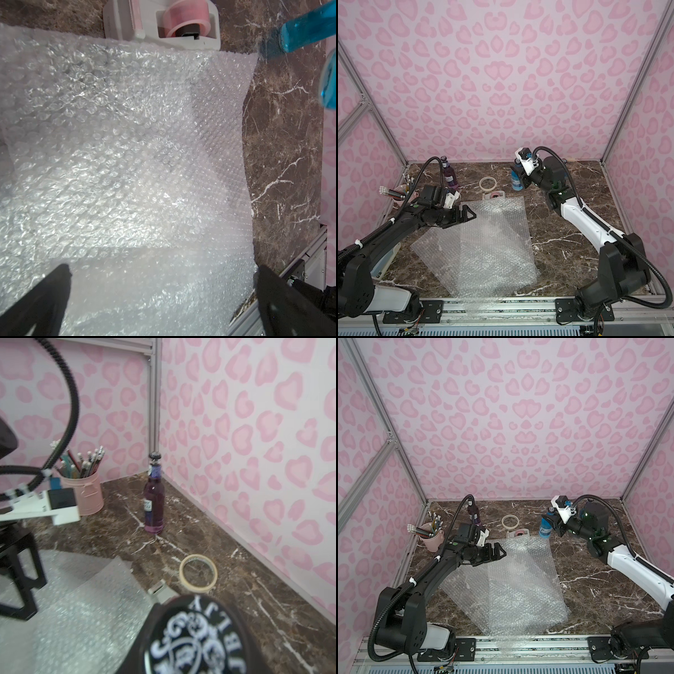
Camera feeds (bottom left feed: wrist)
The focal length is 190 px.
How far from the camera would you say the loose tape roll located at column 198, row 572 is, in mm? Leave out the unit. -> 451
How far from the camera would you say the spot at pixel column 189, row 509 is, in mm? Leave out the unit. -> 632
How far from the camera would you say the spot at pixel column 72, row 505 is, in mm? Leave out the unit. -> 281
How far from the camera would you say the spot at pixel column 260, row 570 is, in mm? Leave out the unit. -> 459
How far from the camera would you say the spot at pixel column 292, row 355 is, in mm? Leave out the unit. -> 338
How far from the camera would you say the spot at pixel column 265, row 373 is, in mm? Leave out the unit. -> 386
